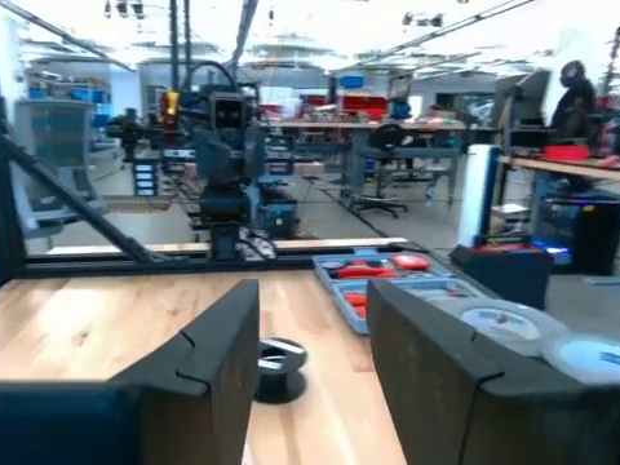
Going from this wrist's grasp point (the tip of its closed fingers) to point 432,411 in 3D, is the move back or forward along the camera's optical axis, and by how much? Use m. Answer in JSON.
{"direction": "back", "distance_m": 0.037}

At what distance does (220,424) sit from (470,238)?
9.815 ft

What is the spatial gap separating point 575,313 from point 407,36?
420.9 cm

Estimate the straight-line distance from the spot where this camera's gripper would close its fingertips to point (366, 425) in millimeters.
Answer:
309

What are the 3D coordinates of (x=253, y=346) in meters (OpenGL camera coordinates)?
(-0.012, -0.025, -0.088)

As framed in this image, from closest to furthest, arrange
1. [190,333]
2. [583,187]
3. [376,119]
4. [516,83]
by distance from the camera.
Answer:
[190,333]
[583,187]
[516,83]
[376,119]

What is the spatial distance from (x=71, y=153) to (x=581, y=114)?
4.175 m

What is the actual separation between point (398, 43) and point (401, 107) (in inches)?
35.08

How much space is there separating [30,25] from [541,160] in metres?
5.451

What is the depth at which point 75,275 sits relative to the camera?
688 millimetres

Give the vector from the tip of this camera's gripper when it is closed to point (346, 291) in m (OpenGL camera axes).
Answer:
(0.052, -0.070, -0.515)

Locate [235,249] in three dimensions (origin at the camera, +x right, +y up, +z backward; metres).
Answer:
(-0.137, -0.032, -0.750)

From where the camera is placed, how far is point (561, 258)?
3.334 meters

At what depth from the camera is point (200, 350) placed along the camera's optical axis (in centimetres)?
6.5

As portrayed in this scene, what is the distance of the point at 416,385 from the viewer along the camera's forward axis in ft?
0.258

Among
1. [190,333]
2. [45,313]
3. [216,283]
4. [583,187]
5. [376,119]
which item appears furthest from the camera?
[376,119]

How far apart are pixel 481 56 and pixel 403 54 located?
3.208 ft

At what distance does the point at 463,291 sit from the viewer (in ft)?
2.082

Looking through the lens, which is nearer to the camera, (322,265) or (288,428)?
(288,428)

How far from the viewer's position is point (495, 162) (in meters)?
2.733

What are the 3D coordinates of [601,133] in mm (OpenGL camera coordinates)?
(2384, 813, -3580)

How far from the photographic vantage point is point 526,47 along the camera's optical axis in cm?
524.5

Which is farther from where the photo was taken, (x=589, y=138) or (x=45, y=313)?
(x=589, y=138)

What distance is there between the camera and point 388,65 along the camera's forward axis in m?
5.600

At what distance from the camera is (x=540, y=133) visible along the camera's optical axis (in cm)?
407.0

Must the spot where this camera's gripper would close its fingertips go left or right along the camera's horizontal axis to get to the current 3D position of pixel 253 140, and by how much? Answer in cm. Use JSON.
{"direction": "left", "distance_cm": 7.8}
